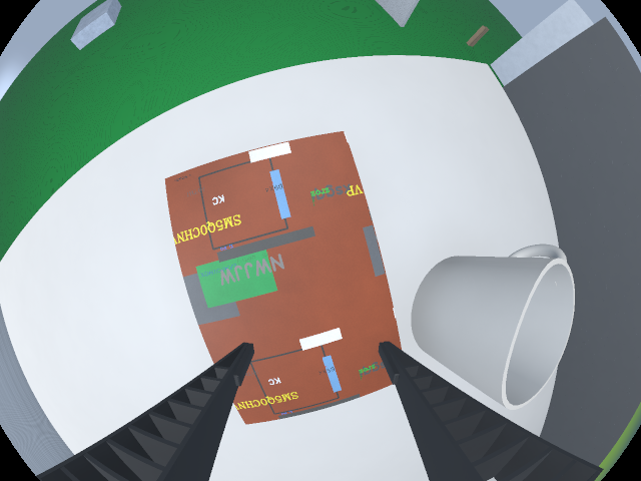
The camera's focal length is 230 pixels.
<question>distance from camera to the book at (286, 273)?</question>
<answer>128 mm</answer>
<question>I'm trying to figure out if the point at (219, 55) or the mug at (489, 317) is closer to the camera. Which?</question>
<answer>The mug at (489, 317)</answer>
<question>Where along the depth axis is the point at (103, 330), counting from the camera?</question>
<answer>123 mm</answer>
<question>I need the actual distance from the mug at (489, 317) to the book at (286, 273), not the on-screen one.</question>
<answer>110 mm</answer>
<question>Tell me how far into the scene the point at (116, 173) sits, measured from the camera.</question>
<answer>130 mm</answer>
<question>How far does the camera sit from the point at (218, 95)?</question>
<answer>144 mm</answer>
